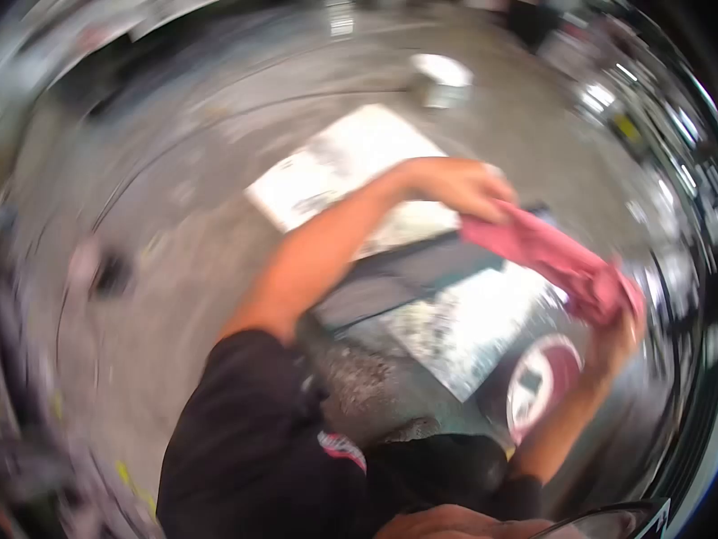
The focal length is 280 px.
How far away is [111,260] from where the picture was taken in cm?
59.5

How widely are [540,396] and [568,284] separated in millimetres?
579

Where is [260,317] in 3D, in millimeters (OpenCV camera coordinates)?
(-97, 47, 259)

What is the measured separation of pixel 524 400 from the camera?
1.954 ft

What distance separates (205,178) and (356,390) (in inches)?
32.85

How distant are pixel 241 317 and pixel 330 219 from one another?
13.7 cm

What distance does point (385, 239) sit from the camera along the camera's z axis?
56.5 cm

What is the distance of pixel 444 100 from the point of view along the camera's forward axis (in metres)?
0.88

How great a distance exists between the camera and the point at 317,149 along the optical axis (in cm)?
60.5

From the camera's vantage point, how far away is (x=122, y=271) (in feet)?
2.10

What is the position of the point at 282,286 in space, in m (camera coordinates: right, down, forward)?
(-0.082, 0.018, 0.288)

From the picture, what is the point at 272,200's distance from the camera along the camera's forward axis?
55.9 cm

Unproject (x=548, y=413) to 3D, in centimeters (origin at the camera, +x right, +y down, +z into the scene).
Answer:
(32.4, 23.7, 33.4)

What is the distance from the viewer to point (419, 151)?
558 mm

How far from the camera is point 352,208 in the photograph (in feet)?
0.92
